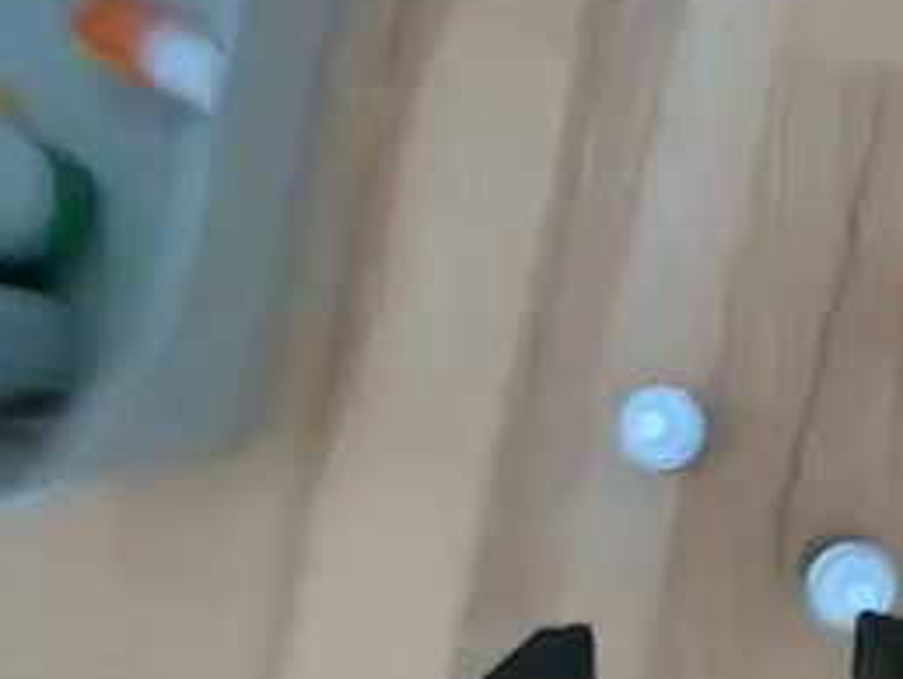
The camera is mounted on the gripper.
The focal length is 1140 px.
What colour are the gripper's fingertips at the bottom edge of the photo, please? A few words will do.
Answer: Black
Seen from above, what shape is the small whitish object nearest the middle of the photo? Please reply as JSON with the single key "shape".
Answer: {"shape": "round"}
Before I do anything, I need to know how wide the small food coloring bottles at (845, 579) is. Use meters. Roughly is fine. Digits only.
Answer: 0.02
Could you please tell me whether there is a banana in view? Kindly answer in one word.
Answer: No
